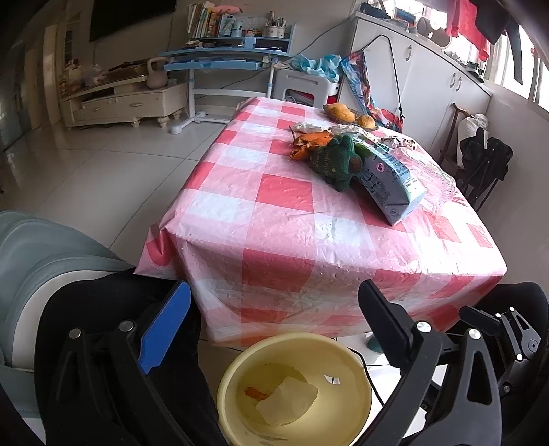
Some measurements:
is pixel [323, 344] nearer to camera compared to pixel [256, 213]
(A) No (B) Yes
A

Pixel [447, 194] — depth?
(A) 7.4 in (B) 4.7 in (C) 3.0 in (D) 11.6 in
D

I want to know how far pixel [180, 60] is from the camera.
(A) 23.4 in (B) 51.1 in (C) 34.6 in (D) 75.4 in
C

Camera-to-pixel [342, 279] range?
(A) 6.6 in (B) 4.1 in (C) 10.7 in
A

